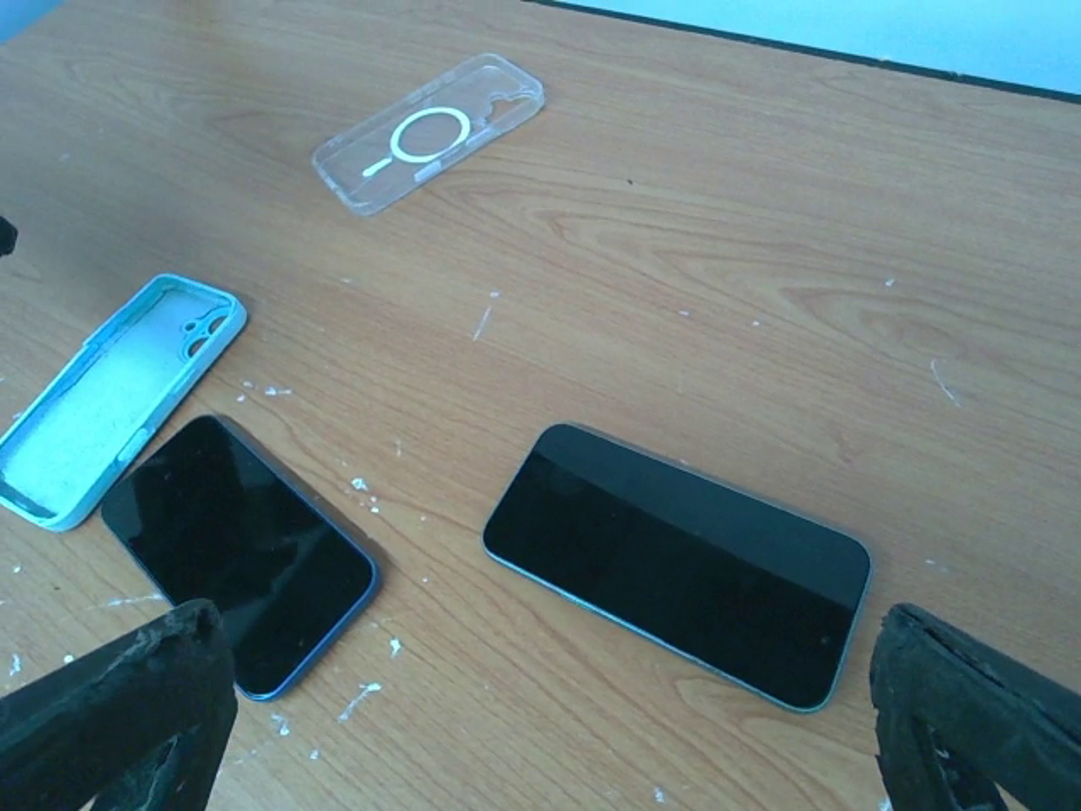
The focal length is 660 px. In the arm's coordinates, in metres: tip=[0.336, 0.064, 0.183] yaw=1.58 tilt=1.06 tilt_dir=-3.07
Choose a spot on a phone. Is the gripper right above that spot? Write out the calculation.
Phone: pixel (752, 590)
Spot straight below the gripper: (604, 749)
Gap right in the image ~ 0.059 m
Gap up in the image ~ 0.053 m
Image right, in the arm's axes = (cos(yaw), sin(yaw)) = (cos(1.58), sin(1.58)) = (-0.009, 1.000)
Image up, in the arm's axes = (-sin(yaw), cos(yaw)) = (-1.000, -0.009)
Move = gap right * image right + gap up * image up = 0.059 * (-0.009, 1.000) + 0.053 * (-1.000, -0.009) = (-0.054, 0.059) m
New position = tip + move = (0.336, 0.064) + (-0.054, 0.059) = (0.282, 0.123) m
Distance to move = sqrt((-0.054)**2 + 0.059**2) = 0.080 m
Lined up (within 0.02 m)? 0.080 >= 0.02, so no
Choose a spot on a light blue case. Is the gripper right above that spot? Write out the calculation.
Light blue case: pixel (73, 443)
Spot straight below the gripper: (604, 749)
Gap right in the image ~ -0.277 m
Gap up in the image ~ 0.147 m
Image right, in the arm's axes = (cos(yaw), sin(yaw)) = (cos(1.58), sin(1.58)) = (-0.009, 1.000)
Image up, in the arm's axes = (-sin(yaw), cos(yaw)) = (-1.000, -0.009)
Move = gap right * image right + gap up * image up = -0.277 * (-0.009, 1.000) + 0.147 * (-1.000, -0.009) = (-0.145, -0.278) m
New position = tip + move = (0.336, 0.064) + (-0.145, -0.278) = (0.191, -0.214) m
Distance to move = sqrt((-0.145)**2 + (-0.278)**2) = 0.314 m
Lined up (within 0.02 m)? 0.314 >= 0.02, so no
